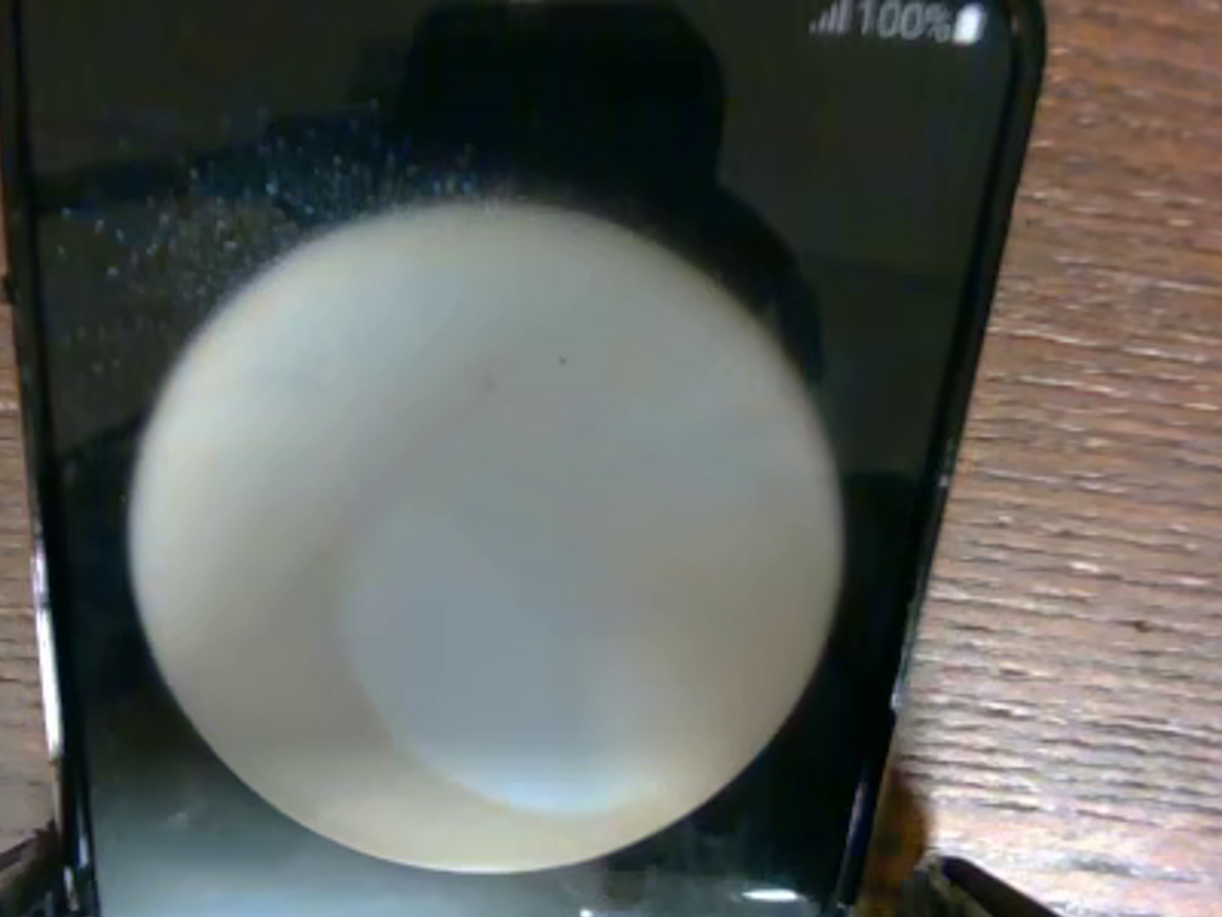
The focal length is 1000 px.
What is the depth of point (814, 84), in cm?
7.2
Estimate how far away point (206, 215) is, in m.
0.074
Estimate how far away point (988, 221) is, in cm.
7.6
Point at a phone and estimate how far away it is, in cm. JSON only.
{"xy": [792, 136], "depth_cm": 7.3}
